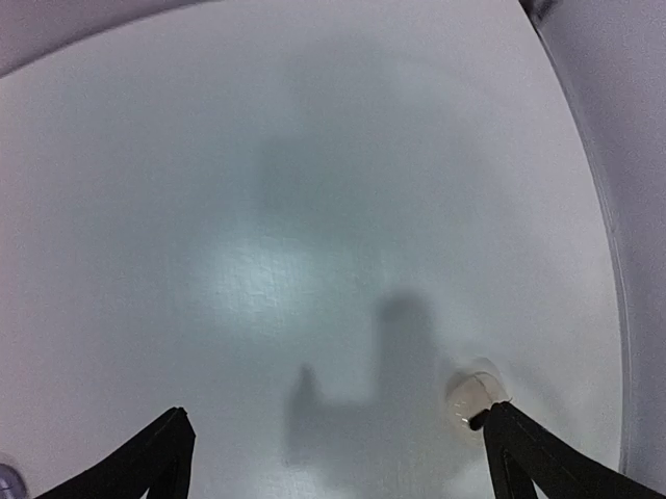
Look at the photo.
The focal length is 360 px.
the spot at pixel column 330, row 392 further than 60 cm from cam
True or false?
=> False
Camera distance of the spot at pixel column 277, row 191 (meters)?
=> Its depth is about 0.276 m.
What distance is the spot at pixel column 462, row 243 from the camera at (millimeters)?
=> That's 273 mm.
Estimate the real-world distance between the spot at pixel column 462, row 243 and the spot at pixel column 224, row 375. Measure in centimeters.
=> Close to 21.3 cm.
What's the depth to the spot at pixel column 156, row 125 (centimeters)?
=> 28.5 cm.
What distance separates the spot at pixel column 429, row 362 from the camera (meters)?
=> Roughly 0.255 m from the viewpoint.
